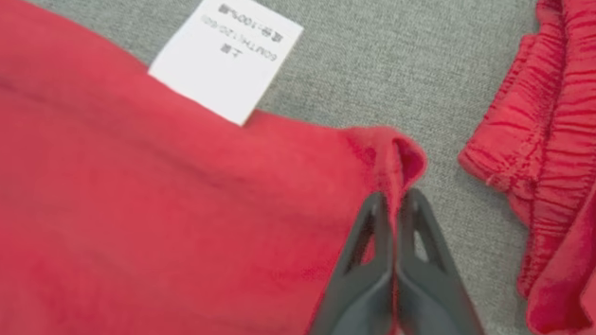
Input: Compare the spot at 522,8 with the spot at 309,251: which one is closer to the camera?
Output: the spot at 309,251
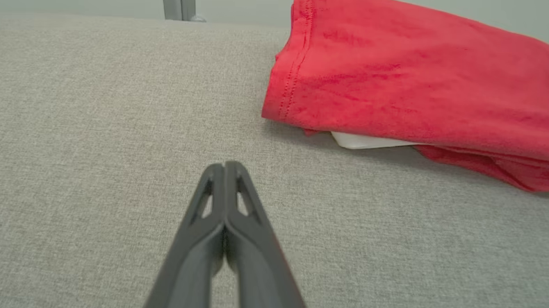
Input: Compare the spot at 480,73 with the spot at 223,229: which one is closer to the camera?
Output: the spot at 223,229
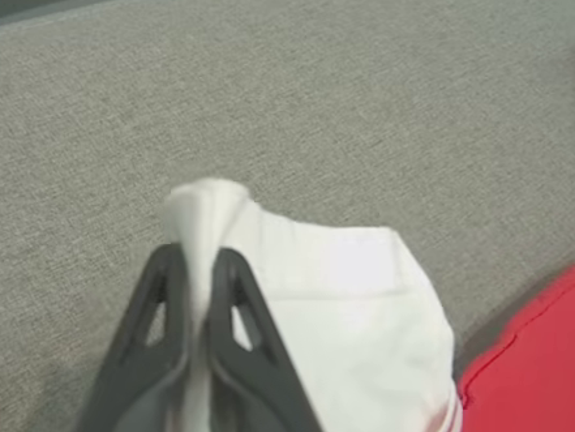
Input: Compare the spot at 106,78 with the spot at 485,122: which one is closer to the camera?
Output: the spot at 106,78
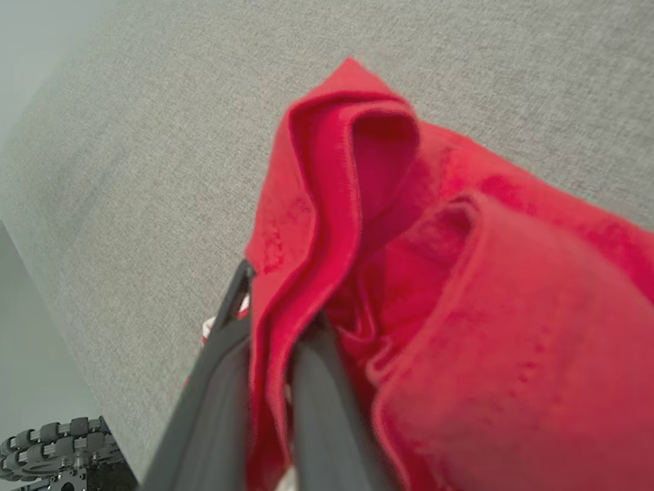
Input: Compare the spot at 109,261 with the spot at 47,186: which one is closer to the camera?
Output: the spot at 109,261
